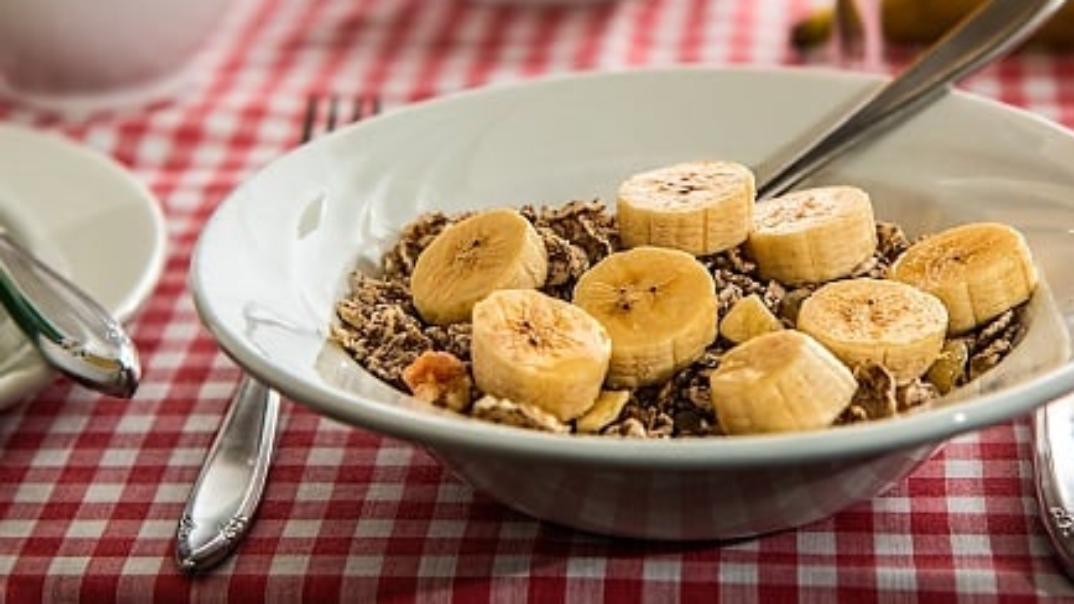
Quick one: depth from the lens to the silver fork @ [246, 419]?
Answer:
71.6 centimeters
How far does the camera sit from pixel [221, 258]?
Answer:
68.3 centimeters
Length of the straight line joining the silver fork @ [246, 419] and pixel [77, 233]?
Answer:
12.5 centimeters
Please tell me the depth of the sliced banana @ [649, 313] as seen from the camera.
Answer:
65.7 centimeters
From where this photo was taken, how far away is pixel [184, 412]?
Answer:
74.4 centimeters
